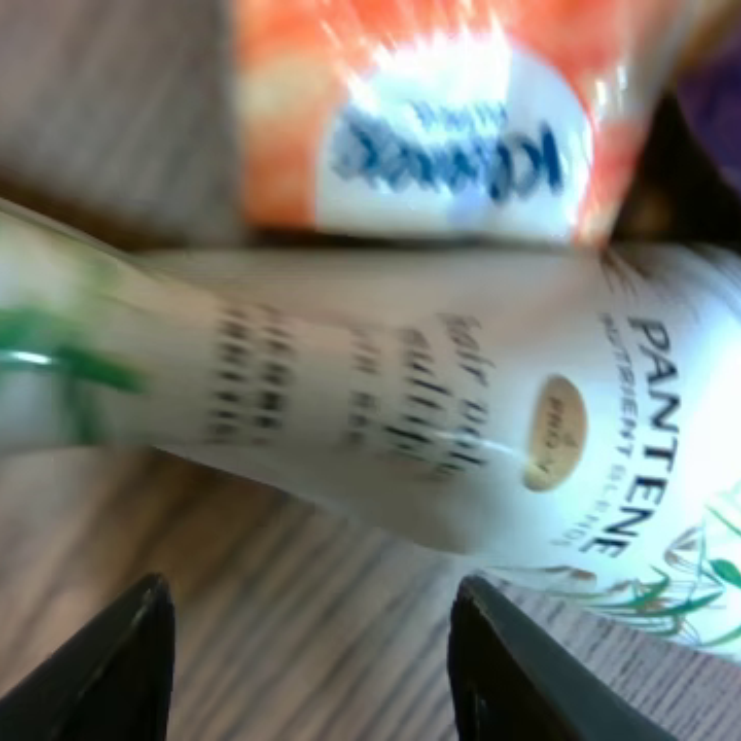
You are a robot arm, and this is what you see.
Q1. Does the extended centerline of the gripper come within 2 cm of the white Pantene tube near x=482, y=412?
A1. No.

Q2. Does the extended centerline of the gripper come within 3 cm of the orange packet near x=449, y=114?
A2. No.

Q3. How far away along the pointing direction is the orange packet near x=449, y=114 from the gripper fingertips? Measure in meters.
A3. 0.024

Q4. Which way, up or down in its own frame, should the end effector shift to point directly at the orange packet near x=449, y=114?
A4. up

